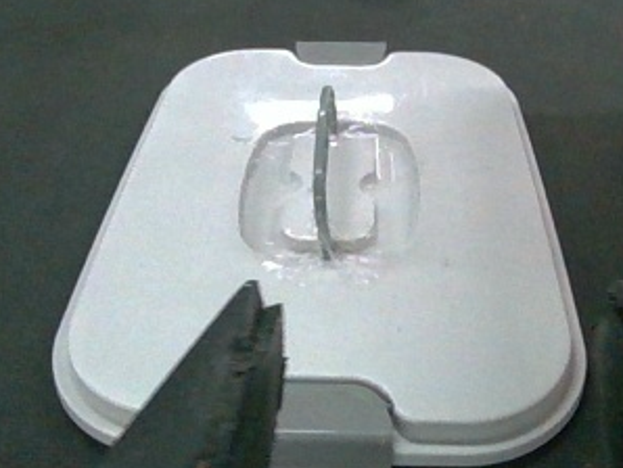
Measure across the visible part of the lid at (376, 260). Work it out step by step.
Physical size ≈ 23.3 cm
Edges: (86, 260), (561, 260)
Apparent size = 561 - 86 = 475 px
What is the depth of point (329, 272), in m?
0.405
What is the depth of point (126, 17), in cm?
69.8
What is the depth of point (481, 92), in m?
0.552
